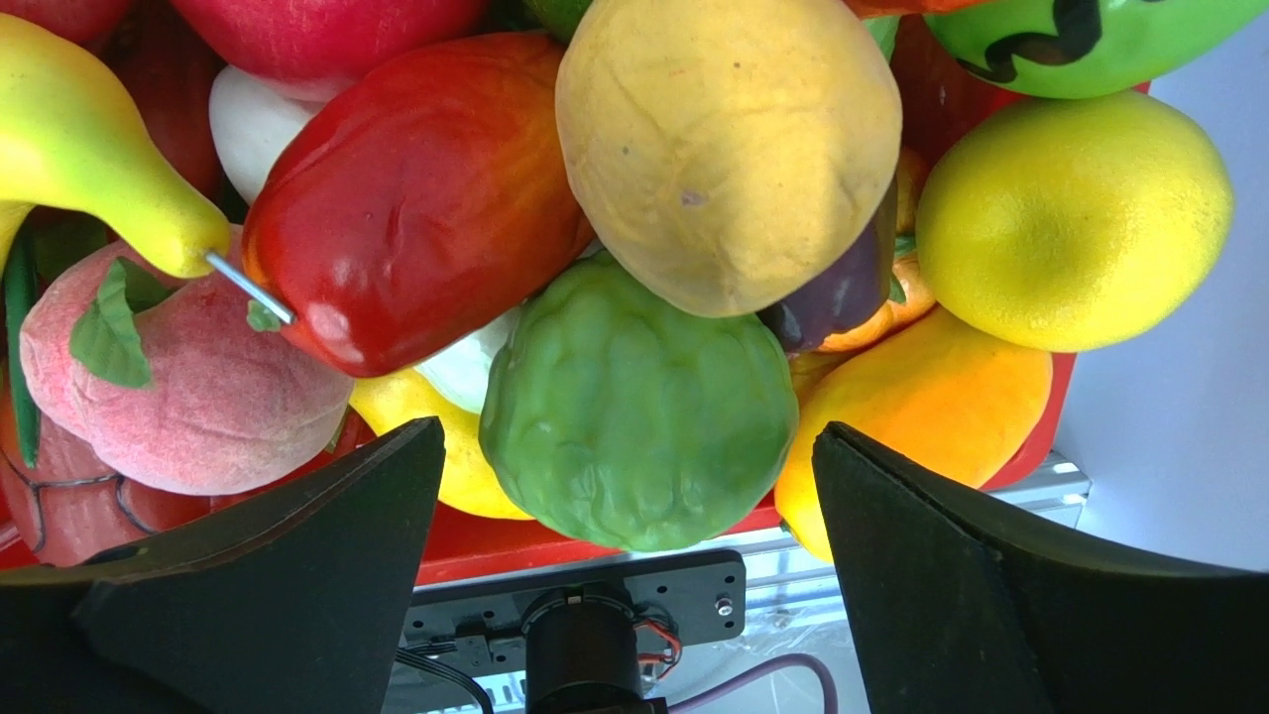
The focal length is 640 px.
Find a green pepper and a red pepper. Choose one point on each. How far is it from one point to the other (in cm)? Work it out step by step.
Green pepper: at (640, 402), depth: about 13.0 cm
Red pepper: at (417, 193), depth: about 12.3 cm
Difference across the image: about 5.9 cm
Depth difference = 13.0 - 12.3 = 0.7 cm
Distance = sqrt(difference across the image^2 + depth difference^2) = sqrt(5.9^2 + 0.7^2) = 5.9 cm
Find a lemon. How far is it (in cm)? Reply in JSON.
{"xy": [1073, 216], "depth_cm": 16.2}
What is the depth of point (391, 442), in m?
0.12
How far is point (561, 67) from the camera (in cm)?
11.2
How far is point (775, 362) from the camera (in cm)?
14.2
